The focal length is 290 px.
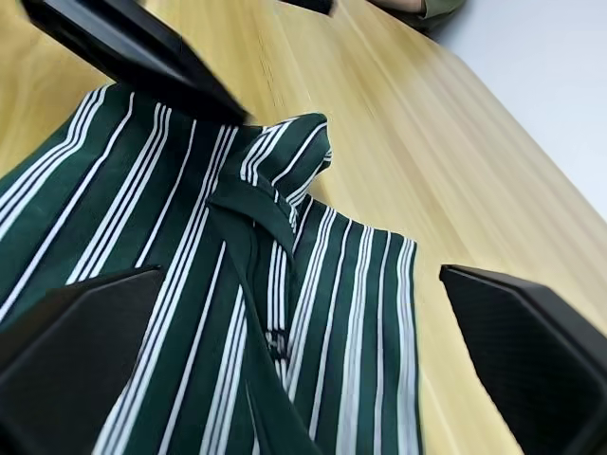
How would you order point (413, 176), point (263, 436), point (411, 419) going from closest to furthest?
point (263, 436) → point (411, 419) → point (413, 176)

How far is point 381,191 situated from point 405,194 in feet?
0.109

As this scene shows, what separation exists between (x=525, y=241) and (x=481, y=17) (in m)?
0.800

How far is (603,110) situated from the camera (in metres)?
0.575

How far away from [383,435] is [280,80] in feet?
1.110

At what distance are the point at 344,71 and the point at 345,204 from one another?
272mm

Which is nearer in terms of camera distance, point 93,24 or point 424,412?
point 93,24

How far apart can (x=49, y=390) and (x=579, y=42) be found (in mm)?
968

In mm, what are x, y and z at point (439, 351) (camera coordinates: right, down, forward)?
(96, 75, 205)

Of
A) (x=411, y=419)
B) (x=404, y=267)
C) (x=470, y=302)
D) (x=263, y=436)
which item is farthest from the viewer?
(x=404, y=267)

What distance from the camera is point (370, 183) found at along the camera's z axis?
285mm

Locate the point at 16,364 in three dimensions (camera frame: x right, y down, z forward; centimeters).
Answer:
(-4.6, 1.9, 4.6)

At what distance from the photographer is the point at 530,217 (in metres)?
0.420

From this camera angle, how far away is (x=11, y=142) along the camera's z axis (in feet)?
0.506

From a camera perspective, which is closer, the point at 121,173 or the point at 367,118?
the point at 121,173

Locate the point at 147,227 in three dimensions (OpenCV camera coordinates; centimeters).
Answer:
(-8.6, -1.0, 15.9)

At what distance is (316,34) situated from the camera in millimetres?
449

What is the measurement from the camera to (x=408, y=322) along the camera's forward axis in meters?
0.206

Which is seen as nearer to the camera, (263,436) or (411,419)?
(263,436)

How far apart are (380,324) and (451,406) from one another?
6.6 cm

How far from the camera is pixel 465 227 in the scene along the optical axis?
31.9cm

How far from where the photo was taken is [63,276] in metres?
0.129

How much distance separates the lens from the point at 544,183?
54.1 centimetres
